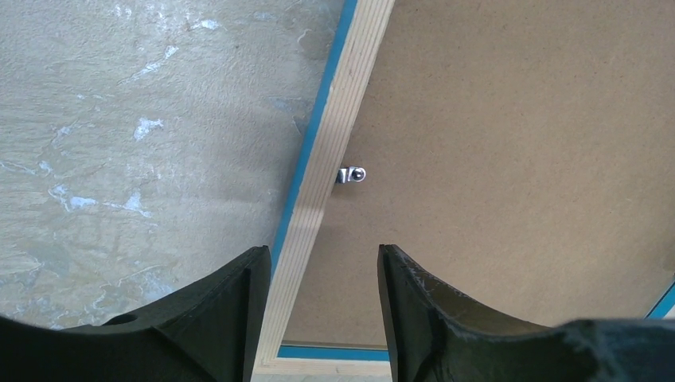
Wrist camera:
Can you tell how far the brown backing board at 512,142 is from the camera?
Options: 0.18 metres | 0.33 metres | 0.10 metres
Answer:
0.18 metres
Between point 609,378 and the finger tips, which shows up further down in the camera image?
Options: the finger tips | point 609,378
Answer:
point 609,378
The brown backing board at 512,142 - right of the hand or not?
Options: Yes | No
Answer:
Yes
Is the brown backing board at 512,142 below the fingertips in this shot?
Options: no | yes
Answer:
no
